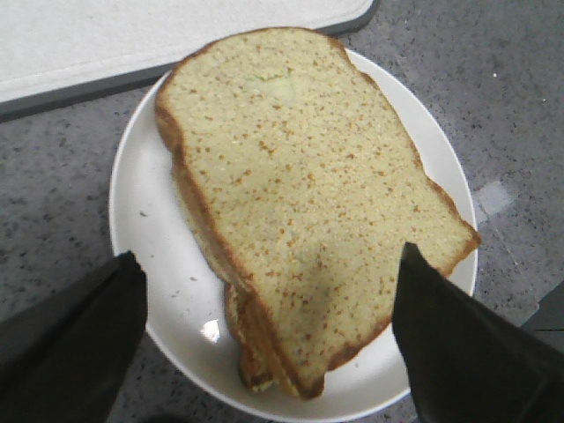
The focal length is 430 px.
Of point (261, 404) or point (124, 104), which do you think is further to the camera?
point (124, 104)

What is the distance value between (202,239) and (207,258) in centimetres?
1.1

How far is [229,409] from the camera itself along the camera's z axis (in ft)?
0.59

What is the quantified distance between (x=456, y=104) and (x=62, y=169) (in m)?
0.24

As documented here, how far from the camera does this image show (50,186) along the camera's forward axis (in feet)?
0.60

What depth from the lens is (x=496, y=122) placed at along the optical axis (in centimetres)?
29.3

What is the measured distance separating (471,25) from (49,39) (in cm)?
27.5

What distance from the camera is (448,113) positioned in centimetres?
28.0

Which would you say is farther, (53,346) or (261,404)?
(261,404)

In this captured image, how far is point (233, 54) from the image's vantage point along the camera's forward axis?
18.2 centimetres

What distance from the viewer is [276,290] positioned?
165 mm

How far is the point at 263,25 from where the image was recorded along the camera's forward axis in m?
0.24

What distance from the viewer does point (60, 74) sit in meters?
0.19

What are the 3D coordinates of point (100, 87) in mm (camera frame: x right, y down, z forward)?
(-84, -48, 199)

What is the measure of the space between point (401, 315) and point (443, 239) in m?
0.10

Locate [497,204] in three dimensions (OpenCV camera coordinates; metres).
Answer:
(0.134, 0.008, 0.272)

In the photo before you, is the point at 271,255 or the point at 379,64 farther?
the point at 379,64

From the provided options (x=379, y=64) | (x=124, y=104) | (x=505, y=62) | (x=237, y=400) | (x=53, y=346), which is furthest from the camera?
(x=505, y=62)

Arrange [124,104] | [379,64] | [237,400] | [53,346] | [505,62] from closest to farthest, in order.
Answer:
[53,346] < [237,400] < [124,104] < [379,64] < [505,62]

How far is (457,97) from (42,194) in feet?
0.81

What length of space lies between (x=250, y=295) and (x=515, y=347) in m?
0.11

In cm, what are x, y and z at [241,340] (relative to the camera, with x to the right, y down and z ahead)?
(-1.7, 6.0, 17.5)

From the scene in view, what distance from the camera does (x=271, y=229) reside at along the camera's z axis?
17.1cm
